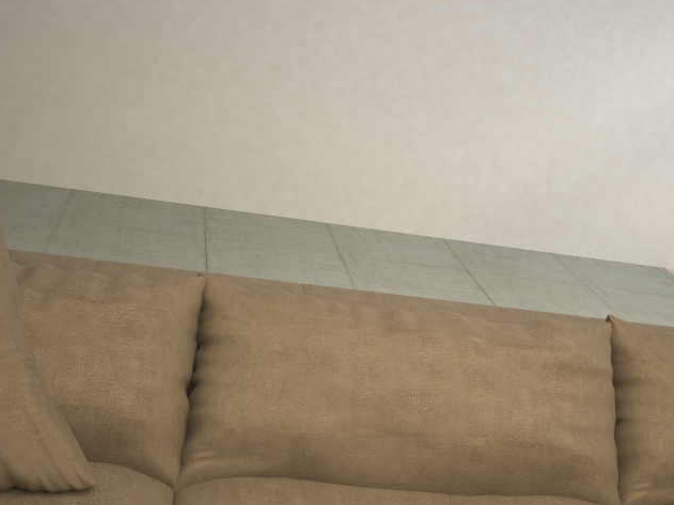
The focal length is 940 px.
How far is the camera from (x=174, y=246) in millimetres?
3864

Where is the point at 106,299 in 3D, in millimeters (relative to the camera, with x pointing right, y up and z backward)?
(-374, -73, -1592)

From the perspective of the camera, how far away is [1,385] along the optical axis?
1.45m

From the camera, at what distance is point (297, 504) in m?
1.58

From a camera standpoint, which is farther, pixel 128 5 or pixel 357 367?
pixel 128 5

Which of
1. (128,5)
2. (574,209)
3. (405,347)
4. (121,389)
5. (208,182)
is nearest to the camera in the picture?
(121,389)

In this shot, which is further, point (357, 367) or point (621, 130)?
point (621, 130)

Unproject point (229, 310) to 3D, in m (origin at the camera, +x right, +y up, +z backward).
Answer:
(-0.18, -0.10, -1.66)

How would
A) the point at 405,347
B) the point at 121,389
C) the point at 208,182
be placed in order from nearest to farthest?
the point at 121,389 → the point at 405,347 → the point at 208,182

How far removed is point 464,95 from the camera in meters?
4.46

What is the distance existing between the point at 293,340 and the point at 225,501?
0.27 metres

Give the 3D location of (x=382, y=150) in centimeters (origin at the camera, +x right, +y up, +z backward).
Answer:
(22, 49, -449)

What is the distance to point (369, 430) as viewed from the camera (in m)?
1.63

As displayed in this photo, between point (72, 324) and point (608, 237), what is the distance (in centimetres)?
374

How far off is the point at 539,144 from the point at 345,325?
3151 mm

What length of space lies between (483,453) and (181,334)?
55cm

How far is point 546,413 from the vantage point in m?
1.68

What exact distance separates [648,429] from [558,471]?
207mm

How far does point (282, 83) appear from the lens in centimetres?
432

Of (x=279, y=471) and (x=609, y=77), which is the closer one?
(x=279, y=471)

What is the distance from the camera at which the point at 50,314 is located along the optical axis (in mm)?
1545

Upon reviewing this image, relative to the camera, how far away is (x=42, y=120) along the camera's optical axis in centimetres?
422

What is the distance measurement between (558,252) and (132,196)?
2115 mm
